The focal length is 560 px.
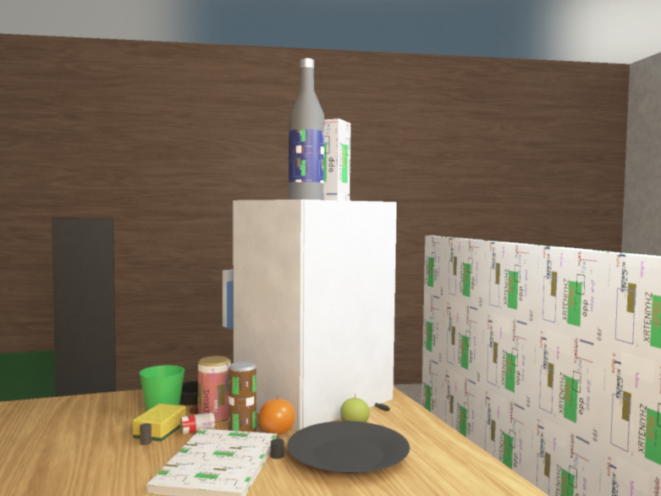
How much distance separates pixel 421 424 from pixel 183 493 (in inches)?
19.71

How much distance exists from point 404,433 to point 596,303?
43.0 cm

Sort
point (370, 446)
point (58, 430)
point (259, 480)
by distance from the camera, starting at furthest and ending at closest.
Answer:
point (58, 430)
point (370, 446)
point (259, 480)

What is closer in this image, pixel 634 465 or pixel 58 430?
pixel 634 465

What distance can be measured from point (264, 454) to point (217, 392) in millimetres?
215

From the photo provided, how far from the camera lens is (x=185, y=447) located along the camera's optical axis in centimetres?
97.6

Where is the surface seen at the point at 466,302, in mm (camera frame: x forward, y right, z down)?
(1363, 334, 134)

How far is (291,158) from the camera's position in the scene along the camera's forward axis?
1.18 m

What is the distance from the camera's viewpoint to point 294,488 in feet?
2.83

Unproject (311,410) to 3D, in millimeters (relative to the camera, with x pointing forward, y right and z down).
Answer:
(1099, -38, 320)

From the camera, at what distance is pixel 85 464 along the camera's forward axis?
93.8cm

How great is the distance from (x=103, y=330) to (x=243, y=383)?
1.58 m

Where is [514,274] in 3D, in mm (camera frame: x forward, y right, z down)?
(1188, 392, 57)

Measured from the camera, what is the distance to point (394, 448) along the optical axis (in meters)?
0.99

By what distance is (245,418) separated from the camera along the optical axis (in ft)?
3.44

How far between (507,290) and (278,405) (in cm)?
54.8

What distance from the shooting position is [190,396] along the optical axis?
4.011ft

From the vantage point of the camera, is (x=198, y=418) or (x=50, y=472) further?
(x=198, y=418)

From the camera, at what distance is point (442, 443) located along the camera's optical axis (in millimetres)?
1035

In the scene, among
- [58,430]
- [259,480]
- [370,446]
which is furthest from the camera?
[58,430]

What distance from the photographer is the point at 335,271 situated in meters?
1.13

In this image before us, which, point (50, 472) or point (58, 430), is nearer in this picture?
point (50, 472)

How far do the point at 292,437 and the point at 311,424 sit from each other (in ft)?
0.33
